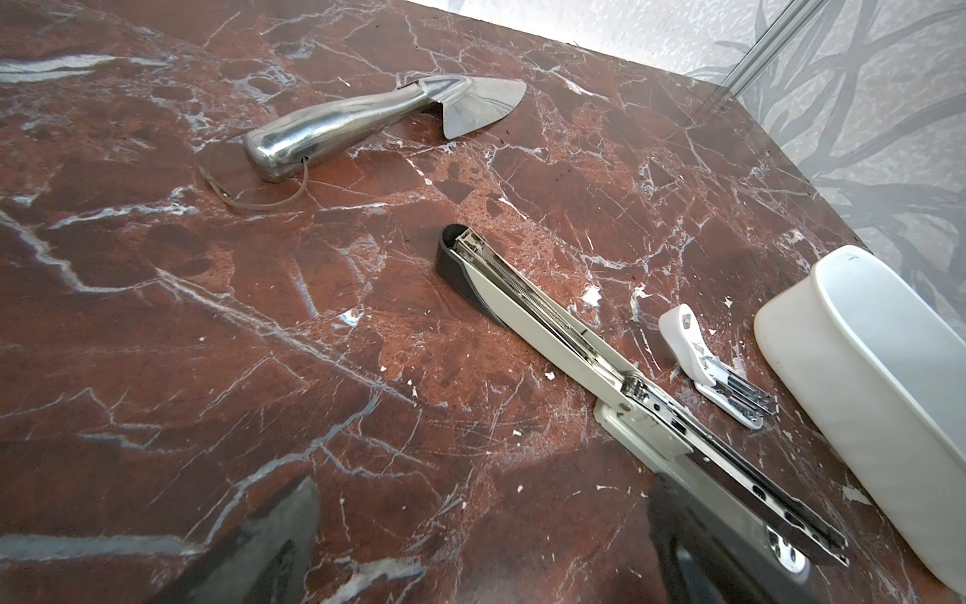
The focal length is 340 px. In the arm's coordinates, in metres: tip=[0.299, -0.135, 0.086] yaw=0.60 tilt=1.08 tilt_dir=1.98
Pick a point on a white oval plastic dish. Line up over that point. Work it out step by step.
White oval plastic dish: pixel (860, 349)
Going straight down, the gripper lands at: (421, 514)
Offset right in the image ≈ 0.276 m
Offset up in the image ≈ 0.088 m
Image right, in the arm's axes = (cos(yaw), sin(yaw)) = (cos(0.60), sin(0.60)) = (0.825, 0.565)
Image up, in the arm's axes = (-sin(yaw), cos(yaw)) = (-0.565, 0.825)
Move = offset right × image right + offset up × image up = 0.276 × (0.825, 0.565) + 0.088 × (-0.565, 0.825) = (0.178, 0.229) m
Goal = tip + move = (0.299, -0.135) + (0.178, 0.229) = (0.477, 0.094) m
Length of the move = √(0.178² + 0.229²) = 0.290 m
Lined up before moving (within 0.02 m)? 0.290 ≥ 0.02, so no
